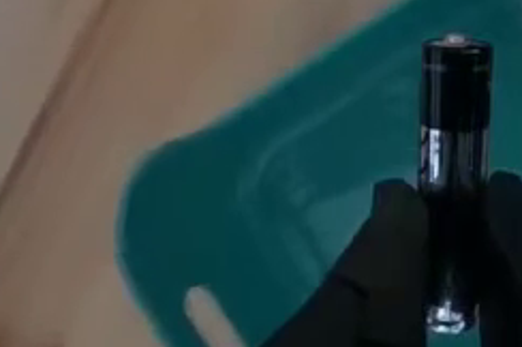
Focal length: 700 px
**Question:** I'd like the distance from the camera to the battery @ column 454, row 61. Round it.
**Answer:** It's 0.10 m away.

